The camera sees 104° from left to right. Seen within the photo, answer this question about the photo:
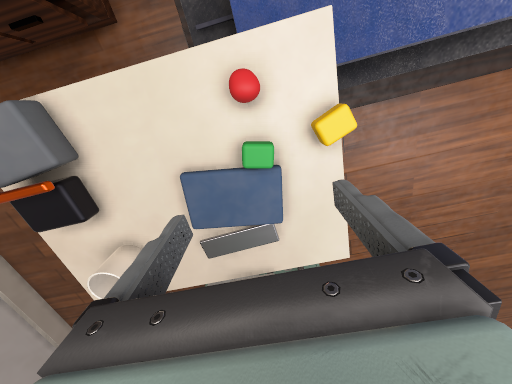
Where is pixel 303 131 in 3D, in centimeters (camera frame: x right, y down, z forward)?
(8.8, -11.2, 37.6)

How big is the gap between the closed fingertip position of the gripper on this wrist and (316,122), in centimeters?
25.0

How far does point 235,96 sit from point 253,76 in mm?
40

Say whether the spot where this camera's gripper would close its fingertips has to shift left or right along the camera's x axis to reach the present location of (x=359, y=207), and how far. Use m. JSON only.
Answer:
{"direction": "right", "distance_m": 0.053}

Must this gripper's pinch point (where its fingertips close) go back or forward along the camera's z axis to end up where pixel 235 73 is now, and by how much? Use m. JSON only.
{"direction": "forward", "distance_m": 0.155}

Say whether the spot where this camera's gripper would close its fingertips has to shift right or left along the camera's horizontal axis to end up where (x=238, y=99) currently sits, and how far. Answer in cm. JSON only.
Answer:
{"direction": "left", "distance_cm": 3.0}

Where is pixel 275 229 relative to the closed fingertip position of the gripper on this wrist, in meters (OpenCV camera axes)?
(0.042, 0.071, 0.302)

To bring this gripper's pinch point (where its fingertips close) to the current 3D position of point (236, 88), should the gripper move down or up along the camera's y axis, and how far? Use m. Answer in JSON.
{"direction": "up", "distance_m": 0.170}

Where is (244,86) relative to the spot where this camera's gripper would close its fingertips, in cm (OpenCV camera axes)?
(-1.9, -17.1, 15.0)

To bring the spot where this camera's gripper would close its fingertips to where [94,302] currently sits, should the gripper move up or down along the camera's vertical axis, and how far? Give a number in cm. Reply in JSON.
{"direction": "down", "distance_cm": 3.3}

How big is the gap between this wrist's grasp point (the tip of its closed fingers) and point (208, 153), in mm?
273

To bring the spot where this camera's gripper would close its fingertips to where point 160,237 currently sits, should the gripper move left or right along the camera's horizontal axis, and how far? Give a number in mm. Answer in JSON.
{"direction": "left", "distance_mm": 62}

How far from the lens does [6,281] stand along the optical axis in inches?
58.53

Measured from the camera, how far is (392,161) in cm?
120.1

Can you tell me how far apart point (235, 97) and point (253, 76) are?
41 millimetres

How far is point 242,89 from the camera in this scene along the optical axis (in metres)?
0.304

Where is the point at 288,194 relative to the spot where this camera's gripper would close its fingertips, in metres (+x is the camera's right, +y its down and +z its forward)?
(0.067, -0.008, 0.277)

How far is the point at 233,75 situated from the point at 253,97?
0.043 meters

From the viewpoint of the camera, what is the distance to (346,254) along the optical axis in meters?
0.495

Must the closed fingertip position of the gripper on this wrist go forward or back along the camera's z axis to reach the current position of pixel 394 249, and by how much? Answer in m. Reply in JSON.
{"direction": "back", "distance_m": 0.075}
